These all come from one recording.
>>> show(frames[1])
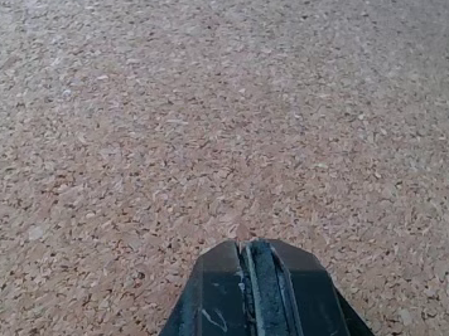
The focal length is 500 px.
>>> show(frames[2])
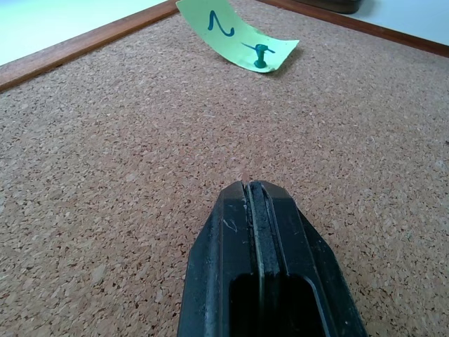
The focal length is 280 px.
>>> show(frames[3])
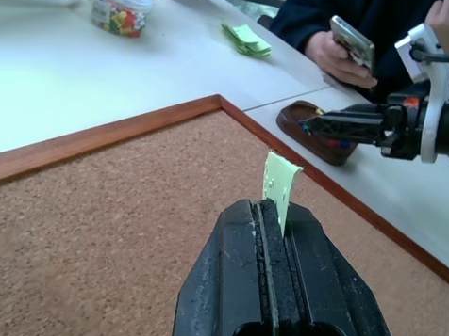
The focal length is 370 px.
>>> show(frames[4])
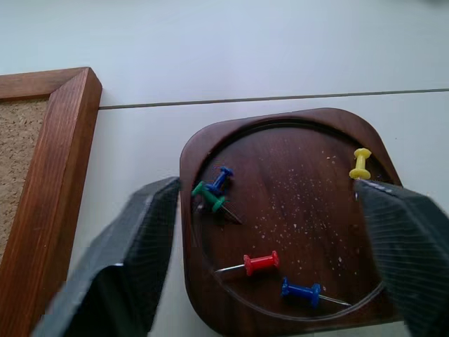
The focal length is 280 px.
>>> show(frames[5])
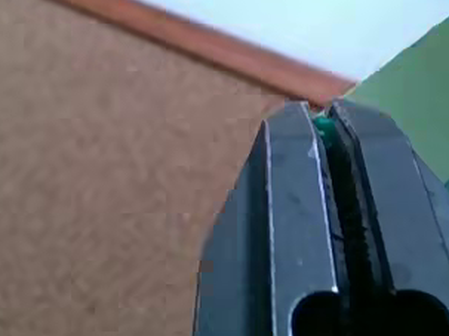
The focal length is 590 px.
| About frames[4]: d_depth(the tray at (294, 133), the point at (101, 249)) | 96 millimetres |
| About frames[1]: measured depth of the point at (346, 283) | 111 millimetres |
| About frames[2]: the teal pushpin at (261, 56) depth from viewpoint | 182 millimetres |
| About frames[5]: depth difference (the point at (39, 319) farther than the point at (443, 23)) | 93 millimetres |
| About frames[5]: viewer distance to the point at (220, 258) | 68 millimetres |
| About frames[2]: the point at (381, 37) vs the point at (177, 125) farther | the point at (381, 37) |
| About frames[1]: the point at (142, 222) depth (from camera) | 118 millimetres |
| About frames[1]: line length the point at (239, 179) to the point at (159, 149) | 24 millimetres |
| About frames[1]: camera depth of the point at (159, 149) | 137 millimetres |
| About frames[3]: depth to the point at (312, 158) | 370 millimetres |
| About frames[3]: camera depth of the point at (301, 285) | 63 millimetres |
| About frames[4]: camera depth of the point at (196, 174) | 144 millimetres |
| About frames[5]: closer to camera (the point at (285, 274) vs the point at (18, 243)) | the point at (285, 274) |
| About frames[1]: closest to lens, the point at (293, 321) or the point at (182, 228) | the point at (293, 321) |
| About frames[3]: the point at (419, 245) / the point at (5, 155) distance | 317 millimetres |
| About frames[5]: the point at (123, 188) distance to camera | 231 millimetres |
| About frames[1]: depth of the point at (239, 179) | 132 millimetres |
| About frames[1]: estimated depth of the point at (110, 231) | 114 millimetres |
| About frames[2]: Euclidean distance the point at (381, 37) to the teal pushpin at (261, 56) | 126 millimetres |
